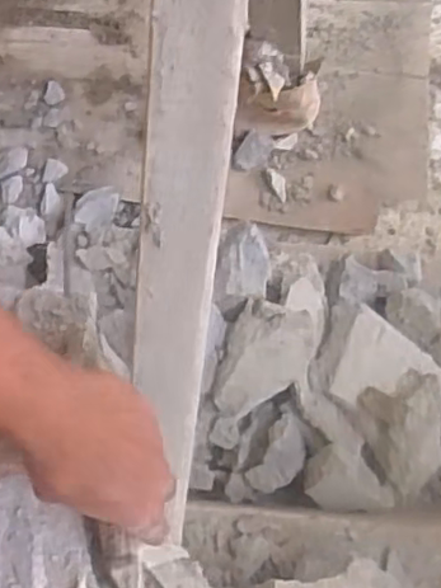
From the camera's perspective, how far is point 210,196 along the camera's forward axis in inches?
19.45

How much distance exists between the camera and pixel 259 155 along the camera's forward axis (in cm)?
128.3

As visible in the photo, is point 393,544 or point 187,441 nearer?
point 187,441

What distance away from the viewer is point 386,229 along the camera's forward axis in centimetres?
129.2

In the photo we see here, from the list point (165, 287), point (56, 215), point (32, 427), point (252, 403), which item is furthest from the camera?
point (56, 215)

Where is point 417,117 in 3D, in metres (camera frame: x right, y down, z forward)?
(0.334, -0.303, 1.324)

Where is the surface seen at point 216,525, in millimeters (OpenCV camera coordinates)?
(-6, 242, 858)

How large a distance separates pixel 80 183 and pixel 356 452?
0.61 m

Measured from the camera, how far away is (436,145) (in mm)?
1328

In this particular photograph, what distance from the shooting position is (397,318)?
3.306ft

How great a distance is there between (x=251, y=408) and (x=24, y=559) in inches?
17.01

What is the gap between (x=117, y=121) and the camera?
1261mm

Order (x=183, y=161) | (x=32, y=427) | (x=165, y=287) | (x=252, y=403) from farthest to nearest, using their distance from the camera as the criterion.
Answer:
(x=252, y=403), (x=165, y=287), (x=183, y=161), (x=32, y=427)

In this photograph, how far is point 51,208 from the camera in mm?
1229

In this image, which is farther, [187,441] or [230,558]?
[230,558]

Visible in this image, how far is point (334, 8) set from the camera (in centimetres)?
134.5

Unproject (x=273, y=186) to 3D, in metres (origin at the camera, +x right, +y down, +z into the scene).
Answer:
(0.087, -0.179, 1.274)

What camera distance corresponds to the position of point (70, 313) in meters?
0.74

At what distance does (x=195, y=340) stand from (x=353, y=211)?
721 millimetres

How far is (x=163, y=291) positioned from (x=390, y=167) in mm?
829

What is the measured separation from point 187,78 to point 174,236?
11.4cm

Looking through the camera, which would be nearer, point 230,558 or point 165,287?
point 165,287

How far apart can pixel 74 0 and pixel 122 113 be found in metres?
0.23
